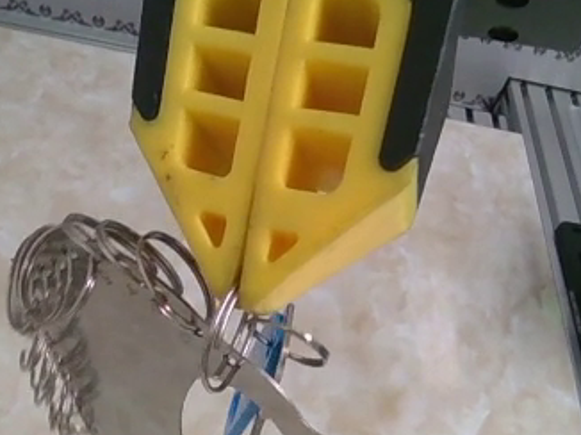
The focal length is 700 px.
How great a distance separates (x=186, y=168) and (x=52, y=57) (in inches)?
23.91

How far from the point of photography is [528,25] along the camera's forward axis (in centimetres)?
15.8

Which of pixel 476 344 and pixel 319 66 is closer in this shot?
pixel 319 66

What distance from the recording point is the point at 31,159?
0.583 meters

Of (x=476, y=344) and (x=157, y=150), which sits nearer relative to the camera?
(x=157, y=150)

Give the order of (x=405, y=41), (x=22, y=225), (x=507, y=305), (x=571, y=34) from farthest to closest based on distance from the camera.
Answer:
(x=507, y=305), (x=22, y=225), (x=571, y=34), (x=405, y=41)

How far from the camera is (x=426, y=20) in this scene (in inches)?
4.33

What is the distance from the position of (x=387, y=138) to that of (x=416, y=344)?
0.451m

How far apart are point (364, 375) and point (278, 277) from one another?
412 millimetres

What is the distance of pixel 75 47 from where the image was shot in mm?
690

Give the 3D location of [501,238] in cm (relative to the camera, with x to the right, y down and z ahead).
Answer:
(18.8, 1.9, 64.0)

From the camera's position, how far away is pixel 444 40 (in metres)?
0.110

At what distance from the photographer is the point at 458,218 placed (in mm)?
645

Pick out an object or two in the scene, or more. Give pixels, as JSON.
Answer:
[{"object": "blue key", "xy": [273, 353]}, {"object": "keyring", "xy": [152, 432]}]

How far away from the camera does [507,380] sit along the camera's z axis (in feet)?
1.771

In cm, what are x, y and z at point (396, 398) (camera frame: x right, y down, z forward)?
(7.6, 13.1, 50.9)

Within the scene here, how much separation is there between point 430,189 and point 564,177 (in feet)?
0.496

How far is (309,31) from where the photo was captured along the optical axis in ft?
0.379
